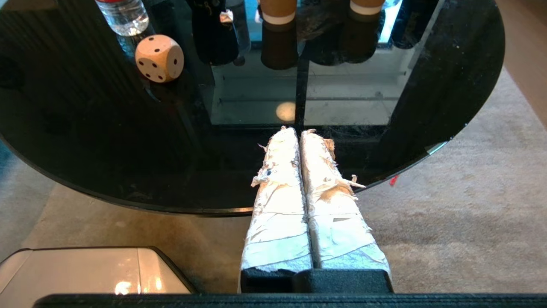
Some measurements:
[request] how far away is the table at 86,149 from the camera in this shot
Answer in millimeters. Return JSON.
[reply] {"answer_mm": 347}
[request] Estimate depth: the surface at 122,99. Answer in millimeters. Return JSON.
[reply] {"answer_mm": 394}
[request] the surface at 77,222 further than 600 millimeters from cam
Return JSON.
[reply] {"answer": true}
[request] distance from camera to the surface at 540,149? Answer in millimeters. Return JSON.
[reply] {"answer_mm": 822}
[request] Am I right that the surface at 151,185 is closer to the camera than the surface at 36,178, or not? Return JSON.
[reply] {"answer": true}
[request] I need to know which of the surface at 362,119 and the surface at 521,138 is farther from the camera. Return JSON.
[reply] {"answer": "surface at 521,138"}
